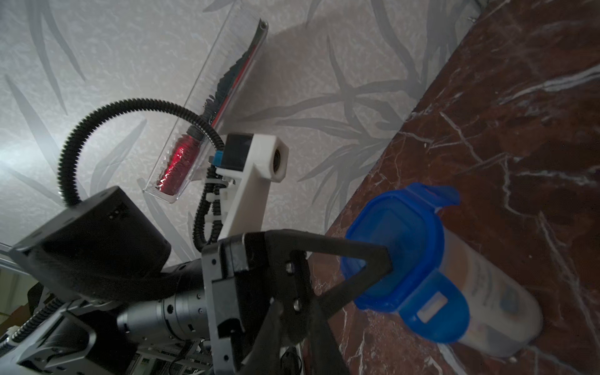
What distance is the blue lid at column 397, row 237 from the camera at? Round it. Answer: Maybe 15 cm.
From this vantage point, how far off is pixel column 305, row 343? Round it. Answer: It's about 41 cm away.
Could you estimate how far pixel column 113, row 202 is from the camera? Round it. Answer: The camera is 14 cm from pixel column 113, row 202.
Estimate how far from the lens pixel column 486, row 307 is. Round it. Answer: Depth: 14 cm.
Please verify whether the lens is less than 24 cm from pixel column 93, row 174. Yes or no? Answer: no
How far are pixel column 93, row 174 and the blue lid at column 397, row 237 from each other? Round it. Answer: About 64 cm apart.
